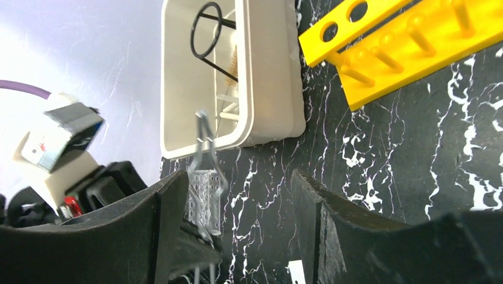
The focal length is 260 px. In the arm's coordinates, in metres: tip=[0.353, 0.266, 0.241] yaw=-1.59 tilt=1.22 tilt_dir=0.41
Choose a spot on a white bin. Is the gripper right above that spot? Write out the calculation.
White bin: at (267, 113)
Spot straight below the gripper: (389, 177)
Gap right in the picture ≈ -0.090 m
Gap up in the picture ≈ 0.076 m
Picture right, in the arm's axes = (cos(yaw), sin(yaw)) = (cos(-1.59), sin(-1.59)) = (-0.019, -1.000)
Picture up, in the arm's axes = (-sin(yaw), cos(yaw)) = (1.000, -0.019)
Move = gap right * picture right + gap up * picture up = -0.090 * (-0.019, -1.000) + 0.076 * (1.000, -0.019) = (0.078, 0.089) m
Goal = tip + move = (0.353, 0.266) + (0.078, 0.089) = (0.431, 0.355) m
Length of the move = sqrt(0.078^2 + 0.089^2) = 0.118 m
Lined up (within 0.02 m)? 0.118 >= 0.02, so no
